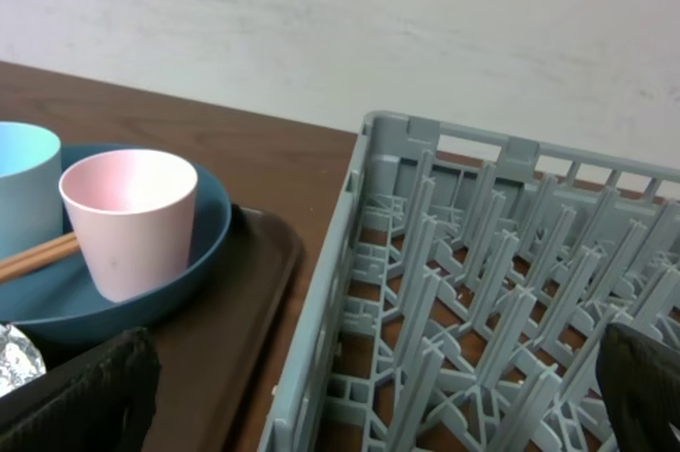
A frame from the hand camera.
With a left-right mirroring error, which side of the gripper would the pink cup show up on in the camera image, right or left?
=> right
Suppose the robot wants the dark-blue plate located at (53, 303) dead centre in its view. Should it rotate the camera left or right?
=> left
